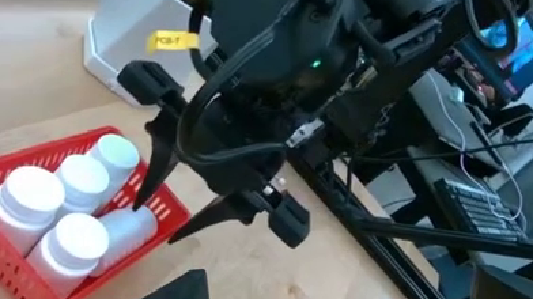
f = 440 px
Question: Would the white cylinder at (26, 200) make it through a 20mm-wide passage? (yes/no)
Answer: no

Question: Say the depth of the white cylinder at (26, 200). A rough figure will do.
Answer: 29cm

